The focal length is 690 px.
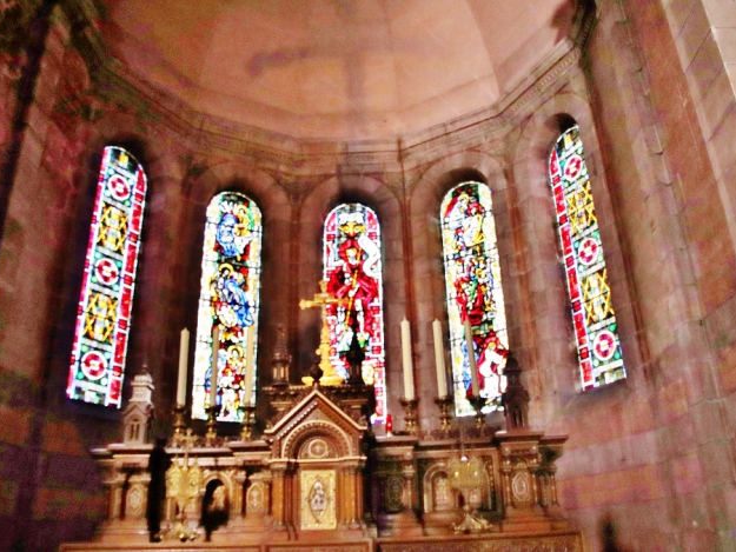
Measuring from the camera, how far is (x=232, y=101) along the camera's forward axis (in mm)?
11865

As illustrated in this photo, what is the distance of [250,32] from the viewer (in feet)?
38.7

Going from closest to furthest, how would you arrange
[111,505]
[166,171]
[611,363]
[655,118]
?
[111,505] < [655,118] < [611,363] < [166,171]

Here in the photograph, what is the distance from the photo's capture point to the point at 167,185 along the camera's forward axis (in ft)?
35.1

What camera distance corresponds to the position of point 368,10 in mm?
11823

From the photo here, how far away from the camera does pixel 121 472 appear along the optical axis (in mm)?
5834

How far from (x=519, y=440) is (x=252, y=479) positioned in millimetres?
2280

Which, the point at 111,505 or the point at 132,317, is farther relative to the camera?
the point at 132,317

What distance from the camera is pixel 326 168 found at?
12198 mm

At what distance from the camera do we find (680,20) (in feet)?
19.6

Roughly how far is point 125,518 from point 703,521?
5.20 m

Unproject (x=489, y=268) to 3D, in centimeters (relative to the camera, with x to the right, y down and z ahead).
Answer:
(193, -11, 1100)

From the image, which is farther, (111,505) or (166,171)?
(166,171)

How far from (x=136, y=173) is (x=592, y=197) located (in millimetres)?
6777

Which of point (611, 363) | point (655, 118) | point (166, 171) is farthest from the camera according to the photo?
point (166, 171)

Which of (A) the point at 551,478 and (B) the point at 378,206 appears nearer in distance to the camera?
(A) the point at 551,478

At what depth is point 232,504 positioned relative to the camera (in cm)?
584

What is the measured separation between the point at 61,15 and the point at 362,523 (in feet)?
23.8

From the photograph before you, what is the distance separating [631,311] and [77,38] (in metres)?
8.04

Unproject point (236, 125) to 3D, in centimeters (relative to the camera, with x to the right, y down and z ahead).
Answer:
(-223, -255, 1176)

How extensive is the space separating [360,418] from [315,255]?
594 cm

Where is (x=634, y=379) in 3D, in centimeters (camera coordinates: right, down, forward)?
(308, 120, 794)

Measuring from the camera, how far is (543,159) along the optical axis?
421 inches
